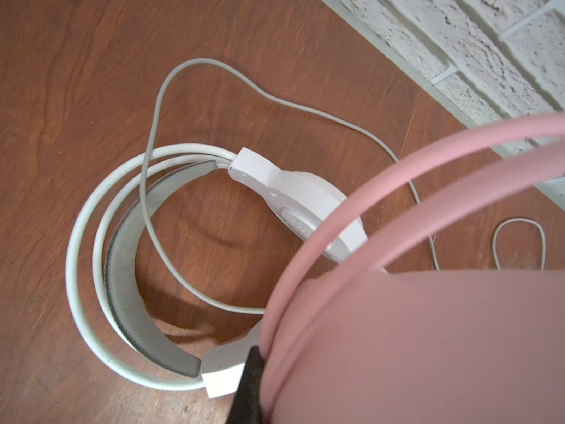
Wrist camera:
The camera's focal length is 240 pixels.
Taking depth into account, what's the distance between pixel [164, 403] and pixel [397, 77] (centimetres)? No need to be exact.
It comes to 44 cm.
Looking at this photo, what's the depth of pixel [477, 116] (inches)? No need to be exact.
Maybe 16 in.
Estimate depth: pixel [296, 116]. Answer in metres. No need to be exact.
The depth is 0.27 m.
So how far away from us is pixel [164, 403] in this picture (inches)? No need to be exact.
It's about 8 in away.
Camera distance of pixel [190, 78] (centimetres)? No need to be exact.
Somewhere near 23 cm.
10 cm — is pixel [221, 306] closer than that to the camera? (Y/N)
N
